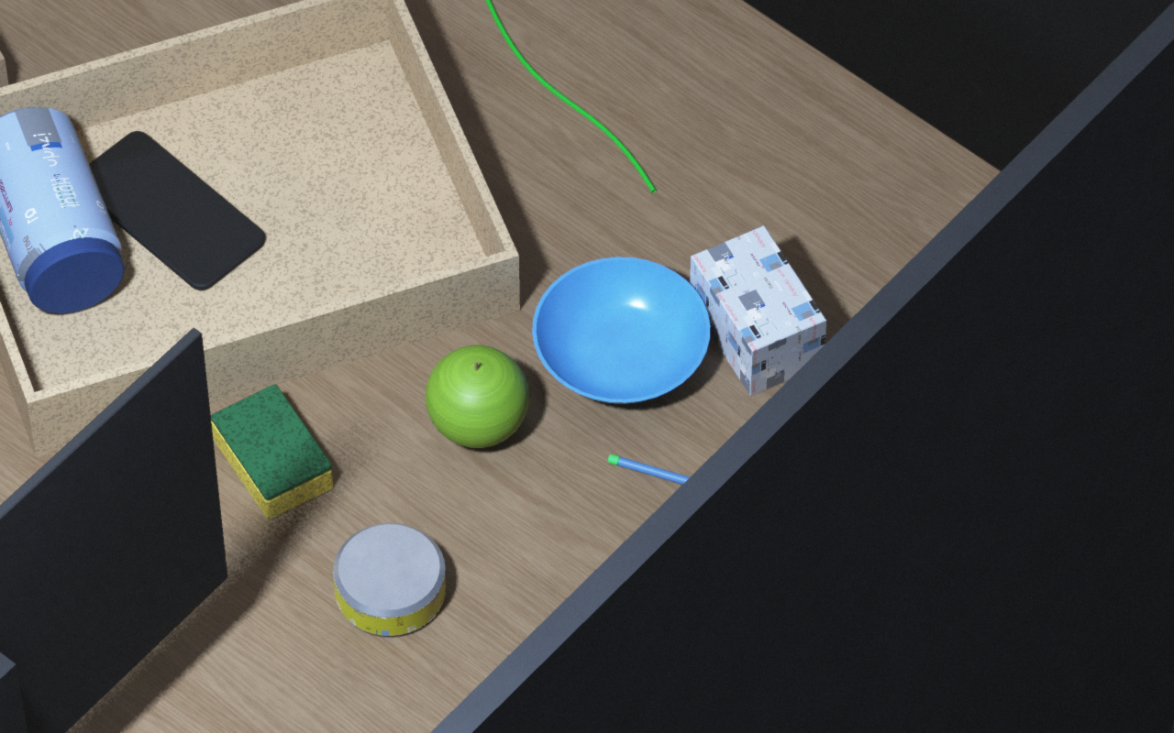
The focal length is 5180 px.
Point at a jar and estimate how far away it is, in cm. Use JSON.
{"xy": [54, 213], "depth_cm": 404.7}
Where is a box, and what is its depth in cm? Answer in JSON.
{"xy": [758, 309], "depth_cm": 402.6}
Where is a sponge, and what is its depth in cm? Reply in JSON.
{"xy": [271, 451], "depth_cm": 398.6}
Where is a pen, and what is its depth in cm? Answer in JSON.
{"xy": [647, 469], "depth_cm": 400.8}
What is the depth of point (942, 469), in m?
3.710
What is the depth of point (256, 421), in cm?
400.2
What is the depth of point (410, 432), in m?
4.036
